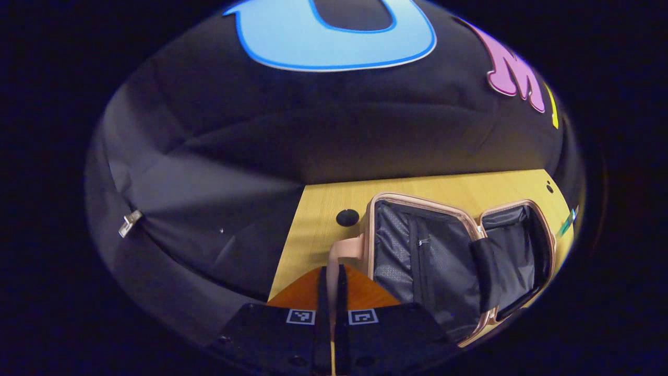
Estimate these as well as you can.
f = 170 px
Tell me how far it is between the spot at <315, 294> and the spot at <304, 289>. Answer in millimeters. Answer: It's about 11 millimeters.
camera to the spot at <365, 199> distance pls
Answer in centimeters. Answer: I'd say 36.0 centimeters.
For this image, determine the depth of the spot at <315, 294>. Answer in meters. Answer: I'd estimate 0.087 meters.
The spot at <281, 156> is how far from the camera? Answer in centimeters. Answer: The spot at <281, 156> sits about 32.6 centimeters away.
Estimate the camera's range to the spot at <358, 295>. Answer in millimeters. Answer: I'd say 86 millimeters.
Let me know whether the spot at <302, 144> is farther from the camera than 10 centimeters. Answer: Yep.
